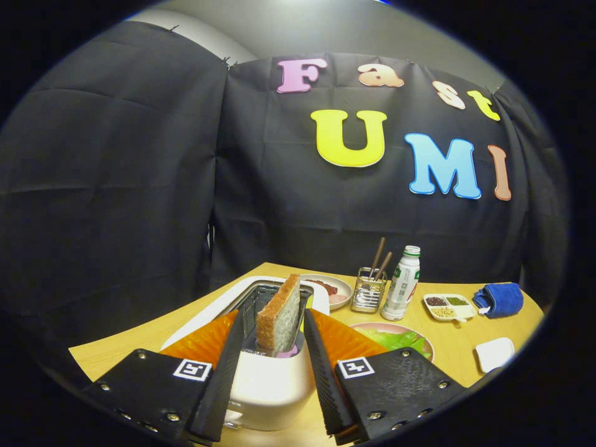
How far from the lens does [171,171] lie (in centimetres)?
66.0

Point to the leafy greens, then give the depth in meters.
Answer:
(397, 340), 0.290 meters

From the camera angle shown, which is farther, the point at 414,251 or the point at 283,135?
the point at 283,135

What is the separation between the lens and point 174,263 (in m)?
0.697

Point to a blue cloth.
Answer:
(499, 299)

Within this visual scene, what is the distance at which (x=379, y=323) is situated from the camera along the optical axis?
1.130 feet

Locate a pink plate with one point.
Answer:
(428, 344)

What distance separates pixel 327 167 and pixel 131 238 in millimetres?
791

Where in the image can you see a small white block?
(493, 354)

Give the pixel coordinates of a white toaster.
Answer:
(269, 385)

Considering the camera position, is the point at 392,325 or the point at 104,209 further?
the point at 104,209

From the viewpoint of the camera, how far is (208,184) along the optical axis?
33.86 inches

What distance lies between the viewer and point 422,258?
70.7 centimetres

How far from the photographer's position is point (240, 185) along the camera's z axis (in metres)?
0.864

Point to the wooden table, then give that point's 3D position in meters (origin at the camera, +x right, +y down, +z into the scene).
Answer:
(131, 344), at (-0.304, 0.260, 0.212)

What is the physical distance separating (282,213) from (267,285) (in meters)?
0.593

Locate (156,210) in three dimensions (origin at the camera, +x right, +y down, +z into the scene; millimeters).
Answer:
(-514, -60, 614)

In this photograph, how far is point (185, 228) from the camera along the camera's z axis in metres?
0.756

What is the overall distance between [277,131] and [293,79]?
416mm

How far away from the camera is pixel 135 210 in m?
0.530

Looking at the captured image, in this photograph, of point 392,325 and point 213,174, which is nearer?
point 392,325

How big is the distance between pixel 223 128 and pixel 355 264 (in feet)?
3.074

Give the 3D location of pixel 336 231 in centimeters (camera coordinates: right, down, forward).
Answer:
(14.9, 3.4, 78.2)
